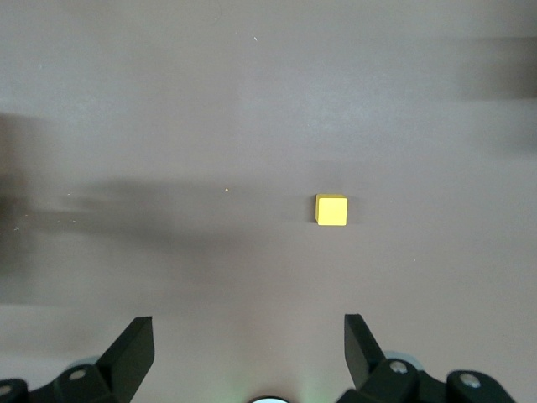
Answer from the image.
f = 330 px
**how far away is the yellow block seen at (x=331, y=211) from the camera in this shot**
57.0 cm.

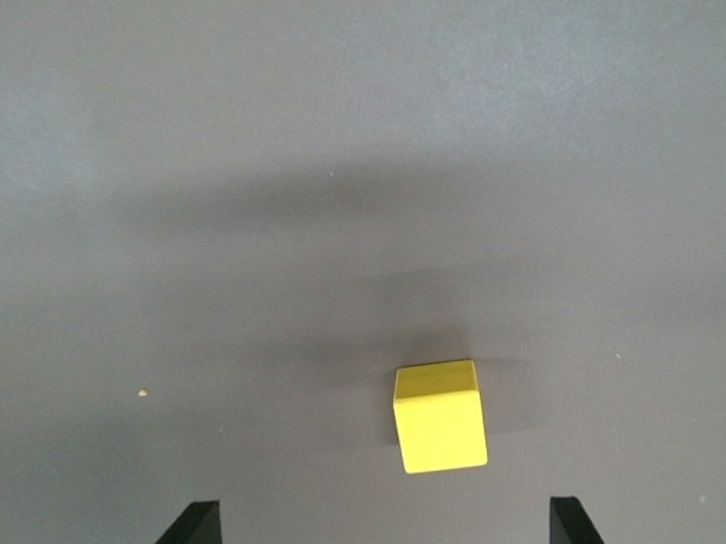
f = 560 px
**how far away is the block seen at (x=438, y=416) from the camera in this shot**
31.9 cm.

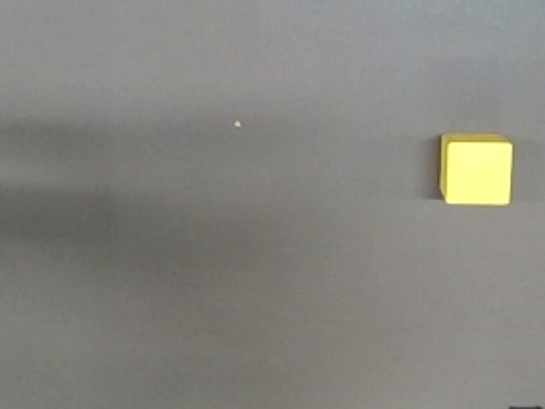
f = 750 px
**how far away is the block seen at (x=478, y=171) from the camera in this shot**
57.3 cm.

